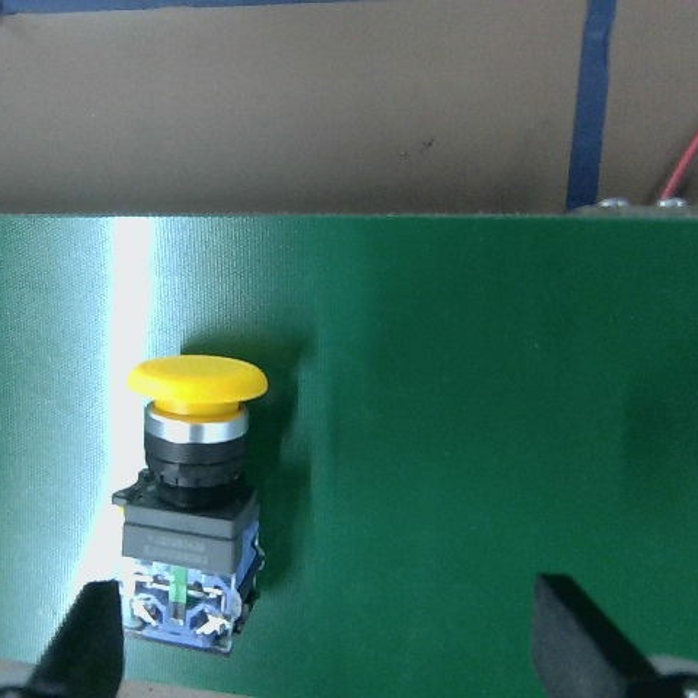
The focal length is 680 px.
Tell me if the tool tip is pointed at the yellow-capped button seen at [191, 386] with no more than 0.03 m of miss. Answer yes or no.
no

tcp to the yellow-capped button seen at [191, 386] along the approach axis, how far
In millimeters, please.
21

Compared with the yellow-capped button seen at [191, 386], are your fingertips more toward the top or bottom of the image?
bottom

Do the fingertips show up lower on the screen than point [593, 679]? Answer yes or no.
no

